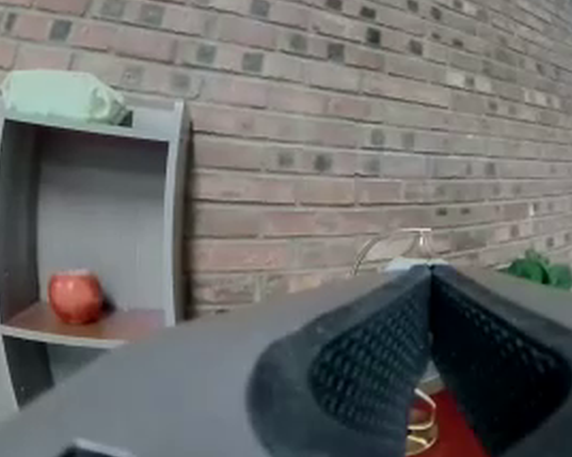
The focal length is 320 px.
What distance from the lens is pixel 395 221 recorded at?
0.681m

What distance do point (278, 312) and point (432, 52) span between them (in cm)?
78.8

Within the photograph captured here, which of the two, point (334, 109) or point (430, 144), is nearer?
point (334, 109)

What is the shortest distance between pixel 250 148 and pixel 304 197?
0.135 meters

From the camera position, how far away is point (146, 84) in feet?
1.838

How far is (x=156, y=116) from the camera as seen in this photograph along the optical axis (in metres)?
0.568

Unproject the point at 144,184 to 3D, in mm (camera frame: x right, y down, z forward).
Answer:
(-241, -62, 577)

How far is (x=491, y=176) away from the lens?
28.48 inches

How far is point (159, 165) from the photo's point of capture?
1.895 ft

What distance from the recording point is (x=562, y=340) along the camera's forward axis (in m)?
0.053

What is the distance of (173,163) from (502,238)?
2.564ft

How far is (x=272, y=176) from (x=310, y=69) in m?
0.226

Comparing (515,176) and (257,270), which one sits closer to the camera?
(257,270)

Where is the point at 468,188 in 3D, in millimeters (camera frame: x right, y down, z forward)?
(438, -76, 711)

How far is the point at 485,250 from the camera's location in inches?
29.27

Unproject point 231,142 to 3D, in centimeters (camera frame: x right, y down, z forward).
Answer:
(-10.3, -15.0, 60.3)

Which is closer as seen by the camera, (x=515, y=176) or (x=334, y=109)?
(x=334, y=109)

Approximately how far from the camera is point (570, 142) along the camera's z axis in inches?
31.01

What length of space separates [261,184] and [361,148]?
0.214m

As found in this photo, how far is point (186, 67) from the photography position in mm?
567

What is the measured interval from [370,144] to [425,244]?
0.866 feet
